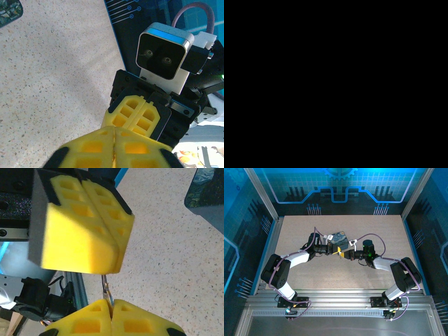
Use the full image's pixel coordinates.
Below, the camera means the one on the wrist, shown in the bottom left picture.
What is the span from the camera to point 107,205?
103 mm

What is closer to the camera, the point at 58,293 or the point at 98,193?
the point at 98,193

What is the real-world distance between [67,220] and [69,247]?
1.2 cm

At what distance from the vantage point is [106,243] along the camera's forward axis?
75 millimetres

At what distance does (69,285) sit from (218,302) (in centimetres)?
43.8

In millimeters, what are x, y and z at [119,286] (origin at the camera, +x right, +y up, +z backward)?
(16, -69, -351)

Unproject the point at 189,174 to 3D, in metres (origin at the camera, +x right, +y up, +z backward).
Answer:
(0.141, 0.141, -0.311)

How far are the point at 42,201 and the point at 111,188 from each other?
0.054 meters

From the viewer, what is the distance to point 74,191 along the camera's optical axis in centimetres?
9.5

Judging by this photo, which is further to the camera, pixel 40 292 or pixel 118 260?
pixel 40 292

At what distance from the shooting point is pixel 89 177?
0.385 ft

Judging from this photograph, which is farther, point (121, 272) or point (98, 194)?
point (121, 272)

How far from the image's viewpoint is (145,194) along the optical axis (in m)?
0.412

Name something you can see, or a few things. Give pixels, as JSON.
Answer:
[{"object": "key", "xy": [106, 289]}]

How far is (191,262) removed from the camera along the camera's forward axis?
238 millimetres

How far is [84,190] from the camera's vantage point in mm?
102

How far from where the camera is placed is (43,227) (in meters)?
0.081

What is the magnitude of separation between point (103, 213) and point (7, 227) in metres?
0.084
